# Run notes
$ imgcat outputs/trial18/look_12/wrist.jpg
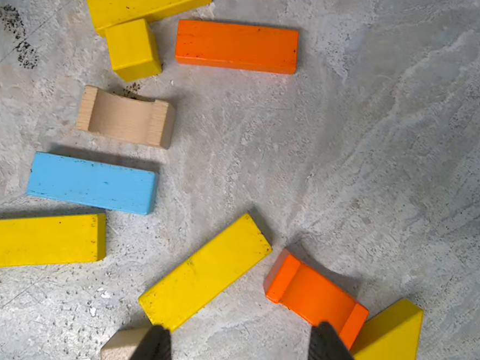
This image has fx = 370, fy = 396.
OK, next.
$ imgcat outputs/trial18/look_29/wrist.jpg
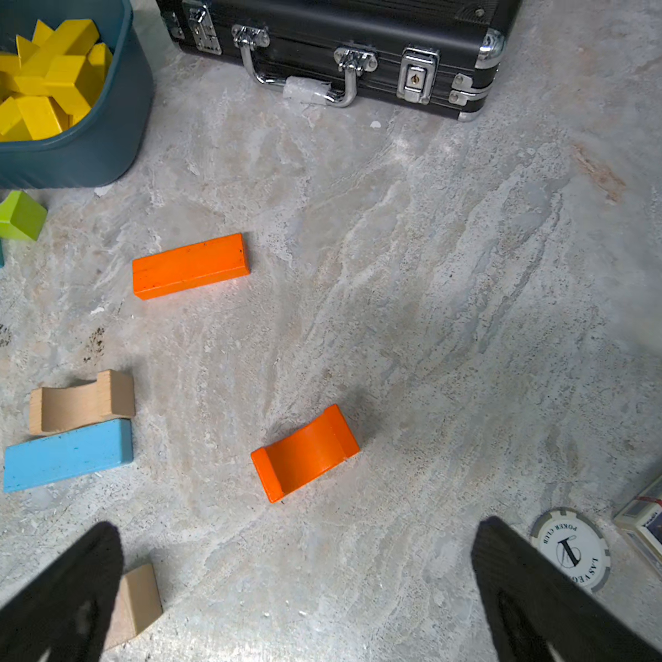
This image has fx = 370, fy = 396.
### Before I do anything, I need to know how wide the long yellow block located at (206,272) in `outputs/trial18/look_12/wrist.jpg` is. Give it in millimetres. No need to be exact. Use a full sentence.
The long yellow block located at (206,272) in `outputs/trial18/look_12/wrist.jpg` is approximately 31 millimetres in width.

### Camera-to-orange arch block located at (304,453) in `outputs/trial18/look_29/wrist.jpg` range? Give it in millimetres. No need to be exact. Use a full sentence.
The camera's distance to the orange arch block located at (304,453) in `outputs/trial18/look_29/wrist.jpg` comes out to 240 millimetres.

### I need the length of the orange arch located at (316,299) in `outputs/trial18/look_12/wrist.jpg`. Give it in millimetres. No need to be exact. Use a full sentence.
In real life, the orange arch located at (316,299) in `outputs/trial18/look_12/wrist.jpg` is about 65 millimetres long.

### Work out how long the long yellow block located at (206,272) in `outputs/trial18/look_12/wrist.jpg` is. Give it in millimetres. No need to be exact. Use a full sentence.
The actual length of the long yellow block located at (206,272) in `outputs/trial18/look_12/wrist.jpg` is close to 92 millimetres.

